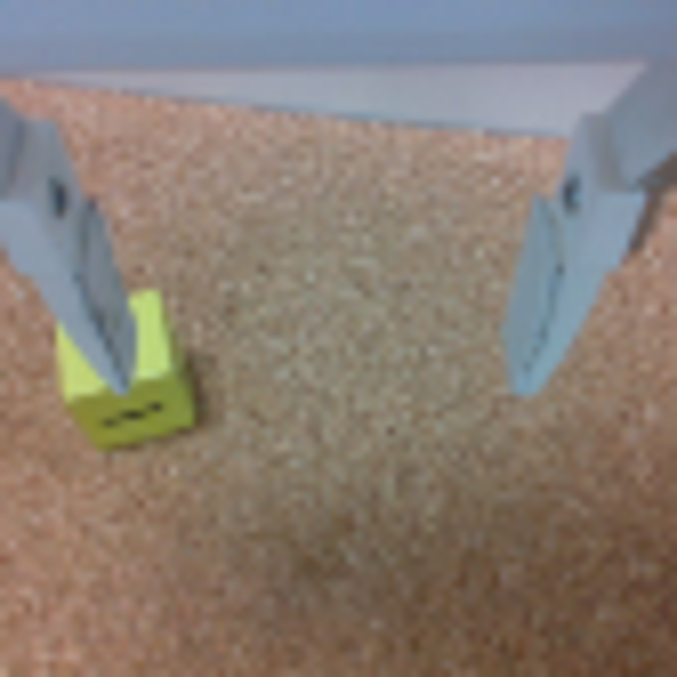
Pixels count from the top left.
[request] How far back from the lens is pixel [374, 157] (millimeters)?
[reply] 363 millimeters
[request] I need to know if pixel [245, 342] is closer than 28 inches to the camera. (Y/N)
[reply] Y
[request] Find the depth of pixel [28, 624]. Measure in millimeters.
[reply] 253 millimeters
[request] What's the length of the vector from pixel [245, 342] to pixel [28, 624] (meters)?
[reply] 0.116 meters
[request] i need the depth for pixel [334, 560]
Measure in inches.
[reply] 10.2 inches
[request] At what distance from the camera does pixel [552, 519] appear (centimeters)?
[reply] 26.4 centimeters
